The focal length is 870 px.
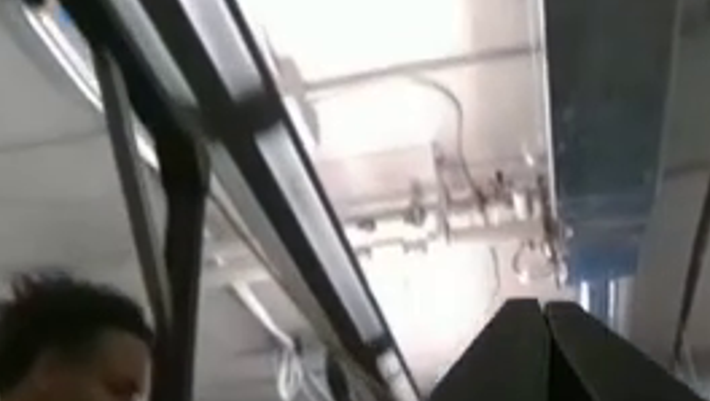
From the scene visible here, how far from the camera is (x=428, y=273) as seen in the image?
3175 mm

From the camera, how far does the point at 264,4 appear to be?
2.225 meters

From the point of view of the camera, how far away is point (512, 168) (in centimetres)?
279.2

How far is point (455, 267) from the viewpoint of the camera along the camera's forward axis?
3.141 meters

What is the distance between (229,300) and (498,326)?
339.2 cm

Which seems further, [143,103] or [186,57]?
[186,57]

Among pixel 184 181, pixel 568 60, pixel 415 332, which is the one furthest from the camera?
pixel 415 332

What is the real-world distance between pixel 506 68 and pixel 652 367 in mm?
2414

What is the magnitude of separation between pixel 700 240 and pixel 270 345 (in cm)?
178.1

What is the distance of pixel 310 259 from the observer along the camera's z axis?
202.8 cm

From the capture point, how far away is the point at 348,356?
96.92 inches

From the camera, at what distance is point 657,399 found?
7.4cm

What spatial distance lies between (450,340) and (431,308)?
0.289 metres

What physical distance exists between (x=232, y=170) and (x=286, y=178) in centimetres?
13.2

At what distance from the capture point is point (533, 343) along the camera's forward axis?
90 millimetres

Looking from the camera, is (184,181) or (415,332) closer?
(184,181)

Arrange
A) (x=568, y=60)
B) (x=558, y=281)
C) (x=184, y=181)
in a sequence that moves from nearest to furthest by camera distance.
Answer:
(x=184, y=181), (x=568, y=60), (x=558, y=281)

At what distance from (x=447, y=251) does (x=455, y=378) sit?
9.839 ft

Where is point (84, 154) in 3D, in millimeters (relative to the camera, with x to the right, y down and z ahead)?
(-788, -136, 2703)

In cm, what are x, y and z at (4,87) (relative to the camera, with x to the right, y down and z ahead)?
(-92.7, -30.3, 246.0)

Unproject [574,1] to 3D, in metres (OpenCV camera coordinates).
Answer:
(0.464, -0.419, 1.794)

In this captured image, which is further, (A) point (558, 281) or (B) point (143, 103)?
(A) point (558, 281)

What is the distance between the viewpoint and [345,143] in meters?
2.704
